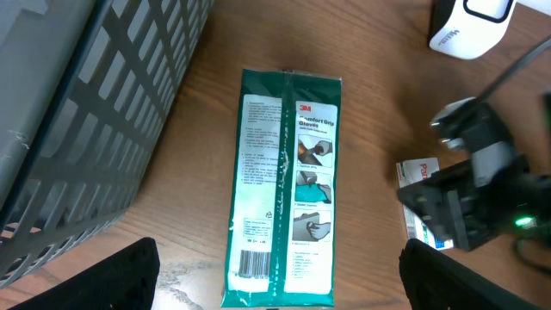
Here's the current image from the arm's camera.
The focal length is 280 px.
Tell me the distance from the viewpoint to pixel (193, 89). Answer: 14.4 inches
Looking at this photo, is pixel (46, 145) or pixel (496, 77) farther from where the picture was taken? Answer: pixel (496, 77)
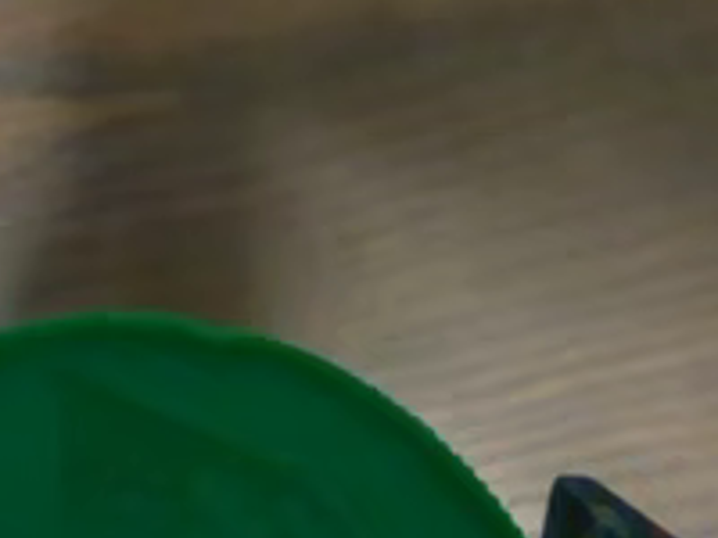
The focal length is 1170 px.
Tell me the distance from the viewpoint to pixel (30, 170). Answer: 7.5 inches
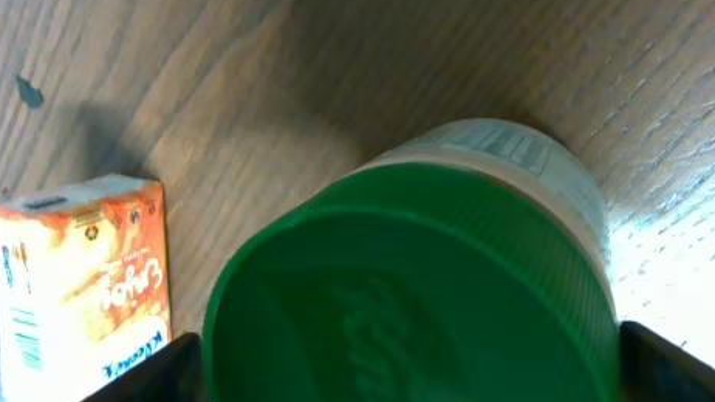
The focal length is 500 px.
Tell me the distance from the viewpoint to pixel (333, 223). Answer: 3.0 inches
